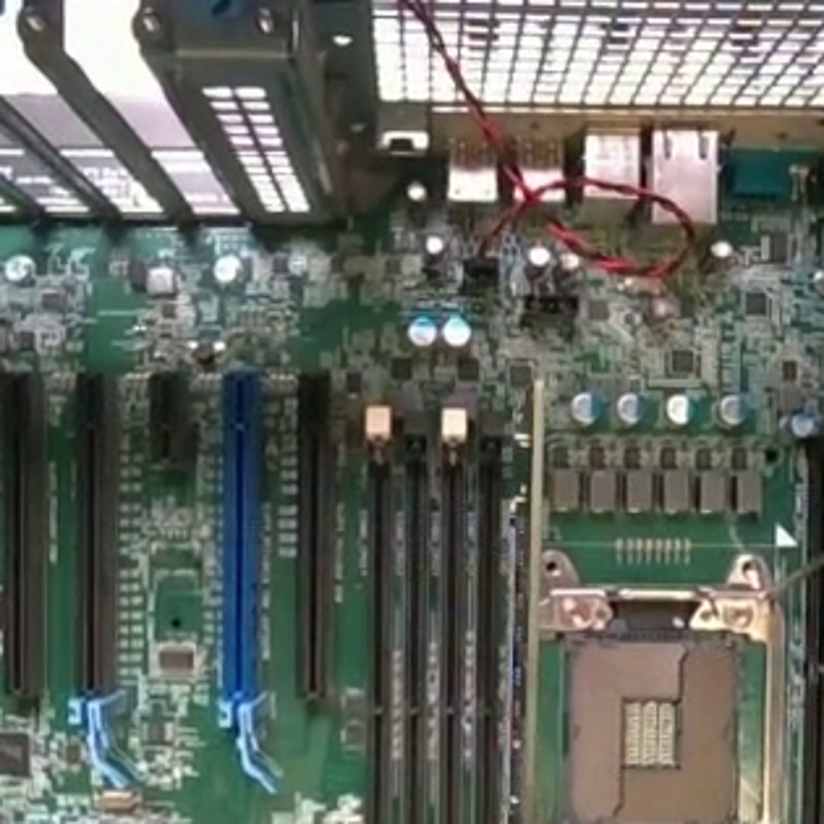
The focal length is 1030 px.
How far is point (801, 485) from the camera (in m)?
0.295
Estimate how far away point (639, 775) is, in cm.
29.4
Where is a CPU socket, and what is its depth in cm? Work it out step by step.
Location: (650, 725)
Edge pixels: (563, 732), (780, 732)
Span in the image = 780 − 563 = 217 px
Physical span ≈ 6.3 cm
Distance from the camera = focal length × physical span / span in the image = 1030 × 6.3 / 217 = 29.9 cm
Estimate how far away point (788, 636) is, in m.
0.296
